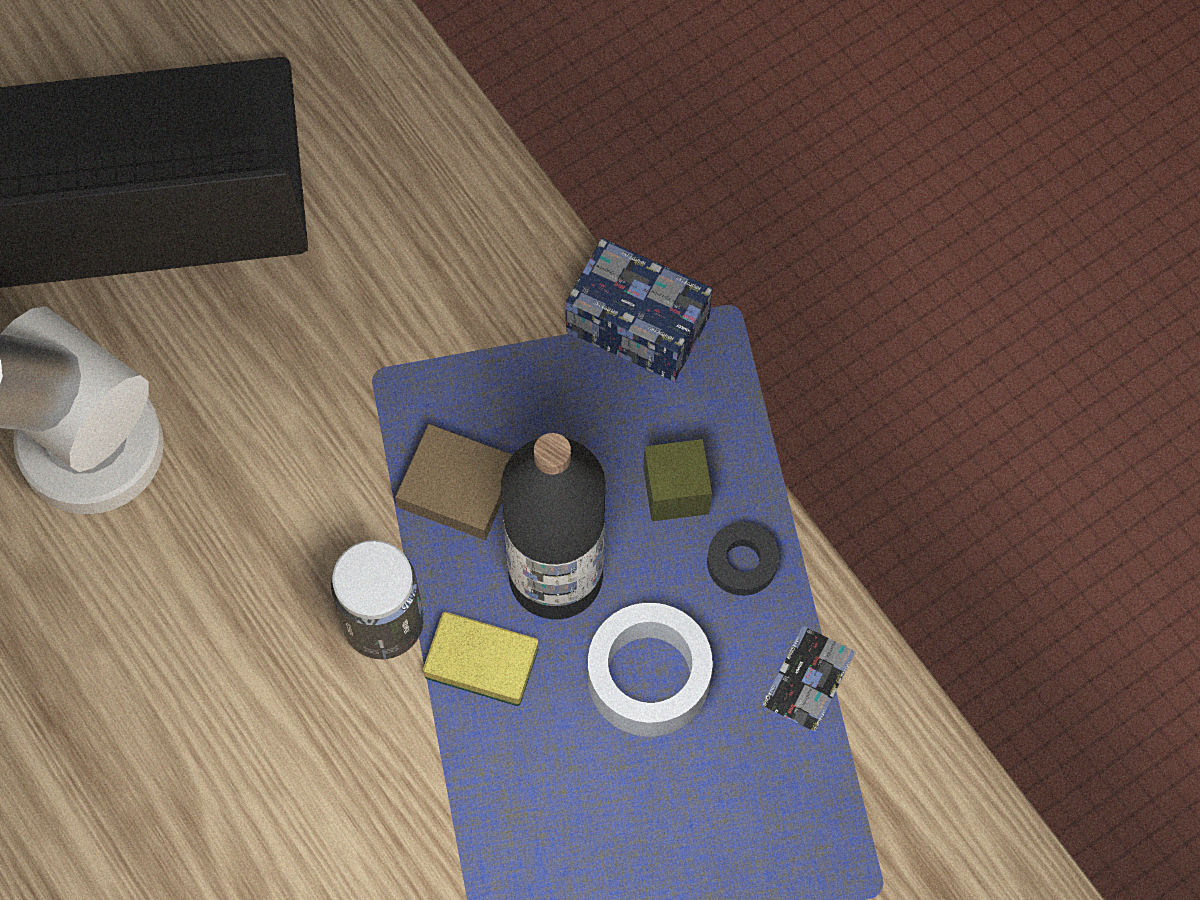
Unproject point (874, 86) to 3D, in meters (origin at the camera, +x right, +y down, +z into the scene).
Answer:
(0.360, -0.476, 3.151)

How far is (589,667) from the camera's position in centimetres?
215.5

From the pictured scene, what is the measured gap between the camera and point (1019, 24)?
10.457ft

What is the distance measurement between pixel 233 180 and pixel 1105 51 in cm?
145.1

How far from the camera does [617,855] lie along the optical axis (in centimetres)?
214.0

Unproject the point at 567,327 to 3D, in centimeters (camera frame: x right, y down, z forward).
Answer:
(-3.1, -11.8, 231.9)

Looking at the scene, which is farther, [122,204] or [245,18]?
[245,18]

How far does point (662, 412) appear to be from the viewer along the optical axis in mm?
2300

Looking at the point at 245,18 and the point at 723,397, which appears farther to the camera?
the point at 245,18

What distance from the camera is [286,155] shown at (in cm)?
238.7

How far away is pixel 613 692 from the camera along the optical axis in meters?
2.15

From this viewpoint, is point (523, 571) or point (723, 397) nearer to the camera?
point (523, 571)

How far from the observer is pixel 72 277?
2.34 meters

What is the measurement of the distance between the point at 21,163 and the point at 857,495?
3.612 ft

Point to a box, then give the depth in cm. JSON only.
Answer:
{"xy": [638, 309], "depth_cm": 226.4}

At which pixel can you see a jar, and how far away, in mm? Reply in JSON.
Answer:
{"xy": [377, 599], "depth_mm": 2092}

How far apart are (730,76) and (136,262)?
108.2 centimetres

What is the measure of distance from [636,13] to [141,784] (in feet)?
4.69

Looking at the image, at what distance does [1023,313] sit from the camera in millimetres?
3030
